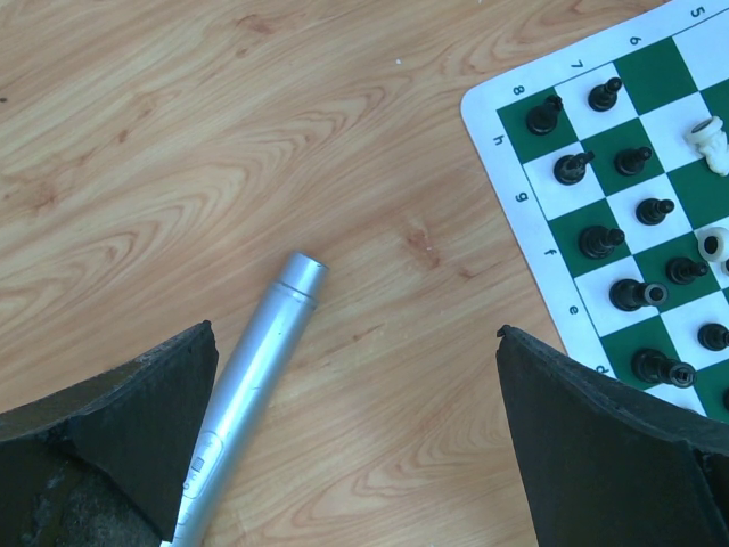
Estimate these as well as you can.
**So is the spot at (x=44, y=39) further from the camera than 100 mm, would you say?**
Yep.

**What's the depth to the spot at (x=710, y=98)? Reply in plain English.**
Roughly 288 mm from the viewpoint.

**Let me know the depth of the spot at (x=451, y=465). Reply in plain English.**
That's 290 mm.

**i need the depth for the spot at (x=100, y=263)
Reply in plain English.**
The depth is 321 mm.

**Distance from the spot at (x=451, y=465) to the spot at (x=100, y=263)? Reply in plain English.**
Somewhere around 257 mm.

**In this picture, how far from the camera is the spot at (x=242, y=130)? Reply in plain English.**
317 mm, roughly.

